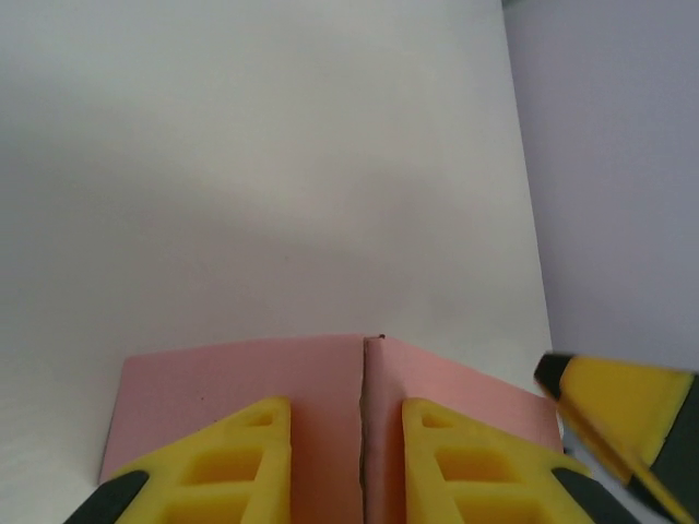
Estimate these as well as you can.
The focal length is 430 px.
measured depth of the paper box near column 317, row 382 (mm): 84
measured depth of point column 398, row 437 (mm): 78
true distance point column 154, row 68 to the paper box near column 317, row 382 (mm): 146
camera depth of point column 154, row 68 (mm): 165
